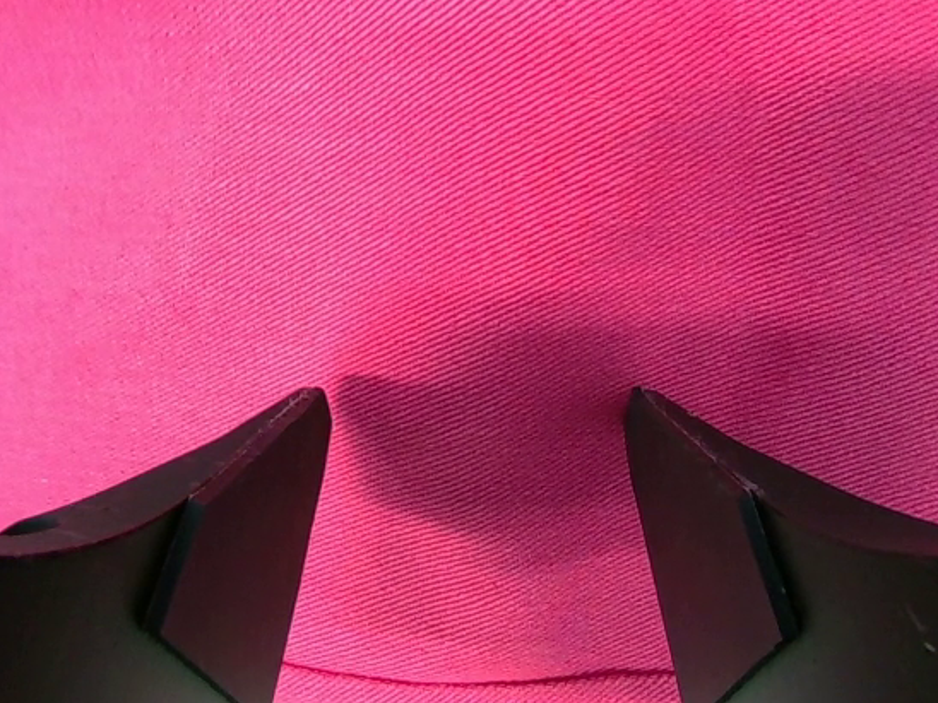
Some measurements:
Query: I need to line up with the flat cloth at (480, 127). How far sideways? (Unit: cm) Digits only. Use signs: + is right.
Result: 0.1
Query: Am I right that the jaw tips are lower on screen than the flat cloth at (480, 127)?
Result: yes
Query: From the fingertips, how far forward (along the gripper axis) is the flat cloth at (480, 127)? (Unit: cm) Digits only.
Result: 3.9
